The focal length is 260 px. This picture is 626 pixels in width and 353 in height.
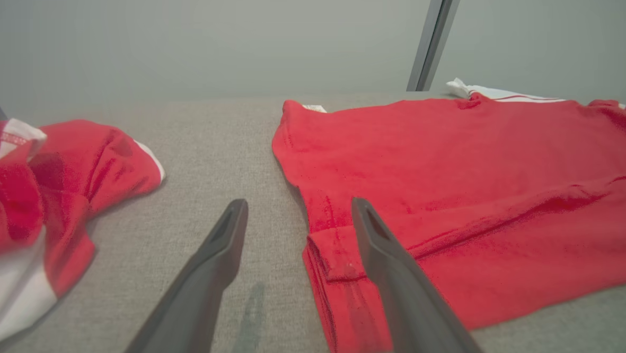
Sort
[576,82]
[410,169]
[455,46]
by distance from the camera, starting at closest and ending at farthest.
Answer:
[410,169], [455,46], [576,82]

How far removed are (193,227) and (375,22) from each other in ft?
1.94

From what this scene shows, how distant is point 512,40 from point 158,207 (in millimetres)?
843

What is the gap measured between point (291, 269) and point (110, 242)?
11.8 cm

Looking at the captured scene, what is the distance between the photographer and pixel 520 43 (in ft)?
2.15

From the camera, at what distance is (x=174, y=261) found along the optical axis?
5.85 inches

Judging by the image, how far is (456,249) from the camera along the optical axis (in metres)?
0.15

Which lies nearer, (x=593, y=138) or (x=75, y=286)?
(x=75, y=286)

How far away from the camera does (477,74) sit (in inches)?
27.33

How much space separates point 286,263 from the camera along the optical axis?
0.491ft

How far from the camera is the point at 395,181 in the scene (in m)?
0.20

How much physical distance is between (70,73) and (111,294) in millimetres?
629

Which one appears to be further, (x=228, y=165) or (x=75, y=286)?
(x=228, y=165)

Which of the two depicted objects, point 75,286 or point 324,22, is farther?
point 324,22

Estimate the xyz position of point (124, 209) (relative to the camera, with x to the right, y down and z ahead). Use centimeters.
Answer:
(-13.4, 2.4, 17.7)

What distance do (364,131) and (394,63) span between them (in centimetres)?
46.2

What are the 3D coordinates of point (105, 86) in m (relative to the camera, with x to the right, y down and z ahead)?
(-0.458, -0.200, 0.552)

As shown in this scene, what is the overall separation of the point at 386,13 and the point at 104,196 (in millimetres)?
615

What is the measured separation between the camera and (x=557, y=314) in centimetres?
13.4

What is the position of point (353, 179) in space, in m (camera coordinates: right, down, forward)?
(0.031, 0.003, 0.202)

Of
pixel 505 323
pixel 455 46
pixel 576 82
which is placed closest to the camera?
pixel 505 323

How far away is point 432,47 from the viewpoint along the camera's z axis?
2.093 ft

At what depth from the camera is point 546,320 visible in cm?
13.1
